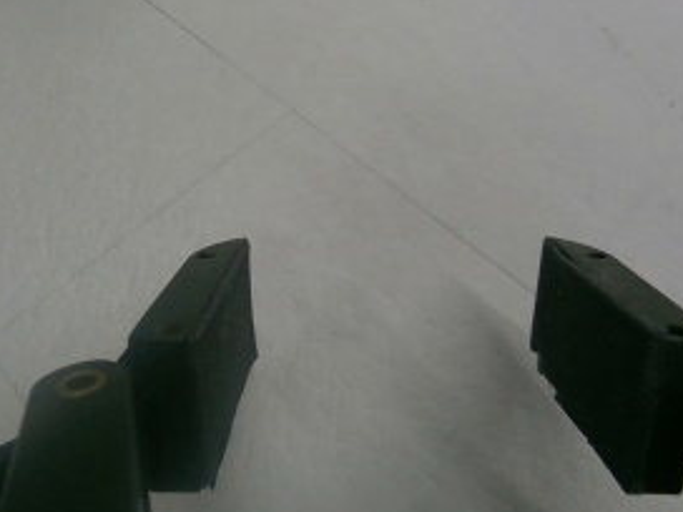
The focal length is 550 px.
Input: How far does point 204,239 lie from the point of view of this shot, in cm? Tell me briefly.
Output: From where the picture was taken, point 204,239 is about 13.3 cm away.
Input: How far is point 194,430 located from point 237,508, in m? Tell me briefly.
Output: The estimated distance from point 237,508 to point 194,430 is 0.046 m.
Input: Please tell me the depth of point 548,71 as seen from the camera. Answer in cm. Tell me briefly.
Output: Point 548,71 lies at roughly 15.7 cm from the camera.
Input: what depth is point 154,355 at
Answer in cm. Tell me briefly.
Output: Measured from the camera, point 154,355 is 6.5 cm away.
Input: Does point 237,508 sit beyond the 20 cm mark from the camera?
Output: No.
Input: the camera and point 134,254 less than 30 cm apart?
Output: Yes.
